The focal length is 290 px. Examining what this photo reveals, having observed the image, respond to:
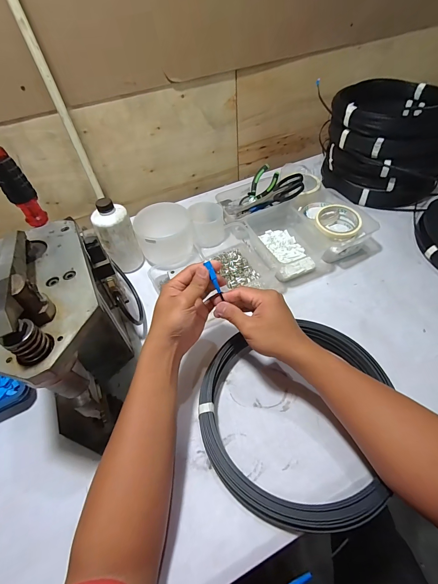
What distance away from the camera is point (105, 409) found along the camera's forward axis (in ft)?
1.35

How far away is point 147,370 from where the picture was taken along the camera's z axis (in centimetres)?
36.1

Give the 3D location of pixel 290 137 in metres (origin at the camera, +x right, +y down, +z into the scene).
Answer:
(0.245, -0.529, 0.984)

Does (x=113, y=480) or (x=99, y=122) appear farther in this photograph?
(x=99, y=122)

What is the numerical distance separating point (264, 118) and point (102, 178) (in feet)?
1.75

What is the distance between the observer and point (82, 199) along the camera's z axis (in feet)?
2.70

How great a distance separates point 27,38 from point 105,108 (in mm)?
197

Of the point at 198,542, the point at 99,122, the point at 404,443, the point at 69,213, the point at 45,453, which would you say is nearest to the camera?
the point at 404,443

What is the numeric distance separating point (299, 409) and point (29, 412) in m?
0.43

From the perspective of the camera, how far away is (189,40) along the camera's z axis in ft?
2.21

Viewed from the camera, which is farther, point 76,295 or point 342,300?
point 342,300

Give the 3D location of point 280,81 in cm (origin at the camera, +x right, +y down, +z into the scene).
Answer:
(18.3, -62.7, 85.4)

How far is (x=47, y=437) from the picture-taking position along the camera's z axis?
43.6 centimetres

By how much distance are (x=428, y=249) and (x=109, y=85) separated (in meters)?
0.79

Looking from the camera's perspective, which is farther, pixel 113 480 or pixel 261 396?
pixel 261 396

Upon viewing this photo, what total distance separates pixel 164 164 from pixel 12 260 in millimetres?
662

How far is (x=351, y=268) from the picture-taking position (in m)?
0.61

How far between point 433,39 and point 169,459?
1.59 metres

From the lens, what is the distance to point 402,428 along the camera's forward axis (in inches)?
12.05

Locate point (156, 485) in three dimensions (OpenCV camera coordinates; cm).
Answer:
(-7.2, 22.0, 32.7)

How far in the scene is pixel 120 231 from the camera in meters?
0.57

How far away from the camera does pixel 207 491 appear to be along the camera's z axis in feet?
1.23

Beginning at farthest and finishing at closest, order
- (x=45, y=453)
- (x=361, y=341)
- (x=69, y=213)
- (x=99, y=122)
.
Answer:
(x=69, y=213), (x=99, y=122), (x=361, y=341), (x=45, y=453)
